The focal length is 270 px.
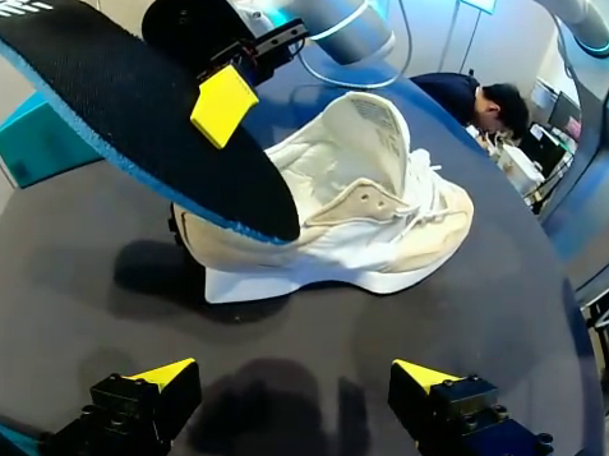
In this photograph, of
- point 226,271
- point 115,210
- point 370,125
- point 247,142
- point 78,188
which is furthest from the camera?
point 78,188

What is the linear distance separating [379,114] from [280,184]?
0.077m

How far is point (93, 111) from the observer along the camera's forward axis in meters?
0.054

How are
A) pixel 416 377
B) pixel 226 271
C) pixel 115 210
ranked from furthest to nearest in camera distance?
pixel 115 210 → pixel 226 271 → pixel 416 377

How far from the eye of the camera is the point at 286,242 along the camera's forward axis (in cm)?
13.5

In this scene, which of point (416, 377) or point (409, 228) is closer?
point (416, 377)

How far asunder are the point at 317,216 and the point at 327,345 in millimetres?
108

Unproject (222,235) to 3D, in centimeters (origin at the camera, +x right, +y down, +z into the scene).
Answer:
(-5.3, 0.4, 16.9)

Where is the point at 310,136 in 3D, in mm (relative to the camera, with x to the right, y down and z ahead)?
(5, -73, 206)

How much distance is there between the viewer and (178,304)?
211mm

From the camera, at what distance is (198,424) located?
15.0cm

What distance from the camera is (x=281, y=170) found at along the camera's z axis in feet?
0.725

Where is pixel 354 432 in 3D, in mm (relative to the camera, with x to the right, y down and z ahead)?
(40, 152, 158)

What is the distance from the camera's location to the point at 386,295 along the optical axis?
23.6 centimetres

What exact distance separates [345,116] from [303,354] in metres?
0.181

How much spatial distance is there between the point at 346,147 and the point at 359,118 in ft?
0.111

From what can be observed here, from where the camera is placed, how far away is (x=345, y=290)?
236 mm

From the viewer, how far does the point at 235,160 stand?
12.4cm

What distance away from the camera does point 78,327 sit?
0.180 meters

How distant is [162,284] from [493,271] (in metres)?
0.365

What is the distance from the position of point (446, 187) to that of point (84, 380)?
38.5cm

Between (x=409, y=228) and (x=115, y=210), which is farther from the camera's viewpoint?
(x=115, y=210)

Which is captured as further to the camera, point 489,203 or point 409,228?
point 489,203
